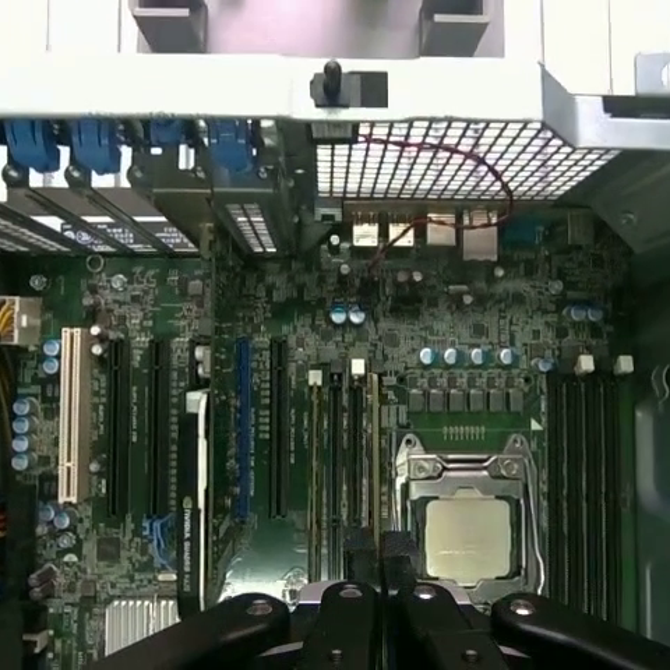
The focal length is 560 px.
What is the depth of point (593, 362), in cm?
28.1
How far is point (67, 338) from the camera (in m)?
0.270
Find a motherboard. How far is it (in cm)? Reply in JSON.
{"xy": [233, 419], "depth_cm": 25.2}
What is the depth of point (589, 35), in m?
0.320
